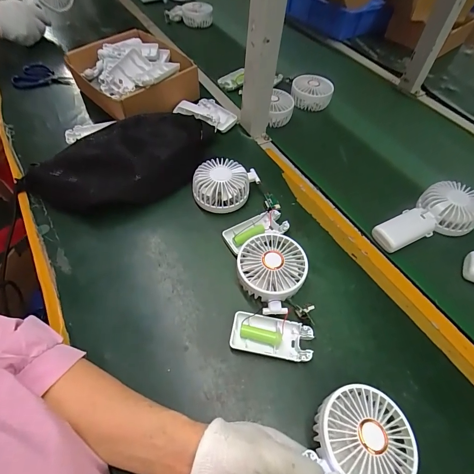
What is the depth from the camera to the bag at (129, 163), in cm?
48.8
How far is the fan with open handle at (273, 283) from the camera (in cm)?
38.4
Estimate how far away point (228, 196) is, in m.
0.44
